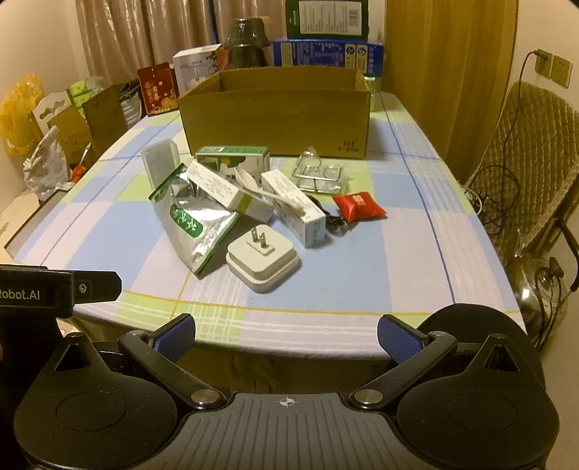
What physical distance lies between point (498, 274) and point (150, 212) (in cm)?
50.7

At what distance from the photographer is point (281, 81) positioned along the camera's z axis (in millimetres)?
583

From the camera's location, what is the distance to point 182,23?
1.258 m

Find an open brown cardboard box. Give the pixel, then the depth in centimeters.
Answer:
(276,115), 44.3 centimeters

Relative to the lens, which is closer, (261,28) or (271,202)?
(271,202)

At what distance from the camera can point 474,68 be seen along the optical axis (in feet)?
2.255

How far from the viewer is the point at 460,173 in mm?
991

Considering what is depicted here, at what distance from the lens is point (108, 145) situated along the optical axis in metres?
1.215

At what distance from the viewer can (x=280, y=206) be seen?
353mm

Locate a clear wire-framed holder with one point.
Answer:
(319,174)

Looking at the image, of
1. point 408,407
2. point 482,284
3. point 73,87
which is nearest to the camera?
point 408,407

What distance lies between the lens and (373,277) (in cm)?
29.4

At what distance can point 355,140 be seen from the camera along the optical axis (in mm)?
459

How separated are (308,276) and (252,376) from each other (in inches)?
4.84

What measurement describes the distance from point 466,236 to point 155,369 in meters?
0.391

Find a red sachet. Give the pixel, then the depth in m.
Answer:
[358, 206], 0.350 m

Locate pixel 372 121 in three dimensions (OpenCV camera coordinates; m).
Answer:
(0.200, -0.276, 0.616)

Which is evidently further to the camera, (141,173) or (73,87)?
(73,87)

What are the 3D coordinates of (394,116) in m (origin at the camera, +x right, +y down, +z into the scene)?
(0.273, -0.310, 0.645)

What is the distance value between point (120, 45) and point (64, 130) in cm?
85.0
